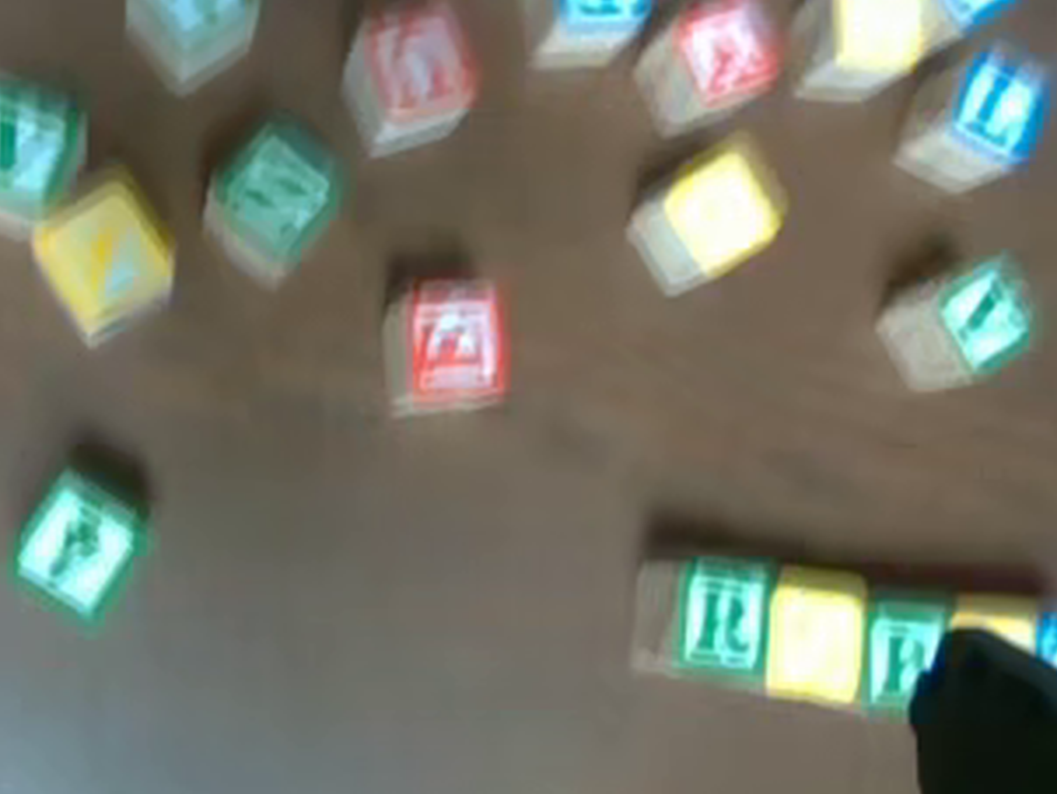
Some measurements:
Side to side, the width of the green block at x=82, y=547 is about 2.9 centimetres.
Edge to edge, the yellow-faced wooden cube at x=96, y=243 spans 3.5 centimetres.
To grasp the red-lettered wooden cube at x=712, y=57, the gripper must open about 4.8 centimetres.
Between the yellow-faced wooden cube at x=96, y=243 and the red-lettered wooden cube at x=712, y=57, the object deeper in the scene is the red-lettered wooden cube.
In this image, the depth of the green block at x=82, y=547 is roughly 30.4 centimetres.
